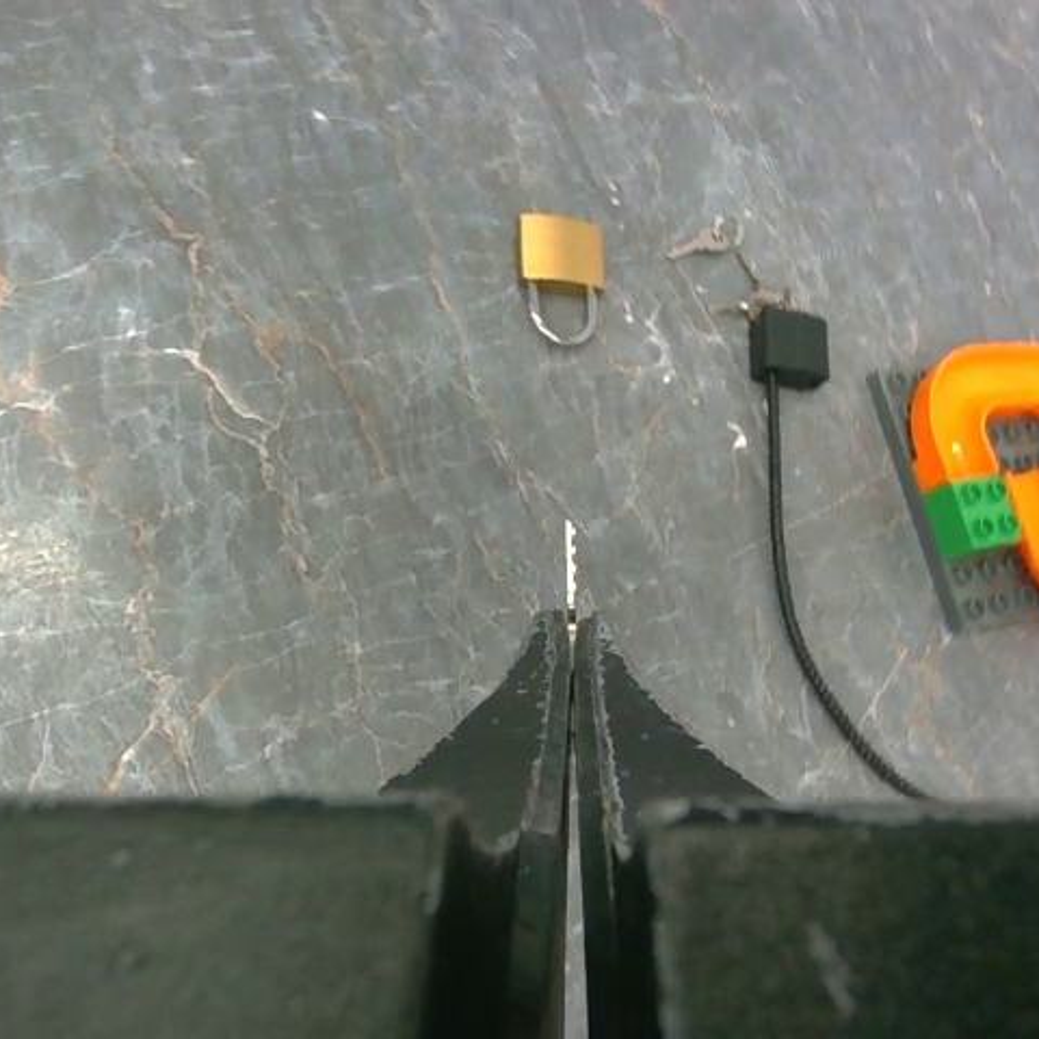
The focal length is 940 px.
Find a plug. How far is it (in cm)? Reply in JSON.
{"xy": [788, 340], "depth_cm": 41.5}
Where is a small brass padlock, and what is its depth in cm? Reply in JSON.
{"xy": [559, 239], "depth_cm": 39.1}
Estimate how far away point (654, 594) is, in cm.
37.0
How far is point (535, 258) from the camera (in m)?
0.385
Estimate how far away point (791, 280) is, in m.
0.453
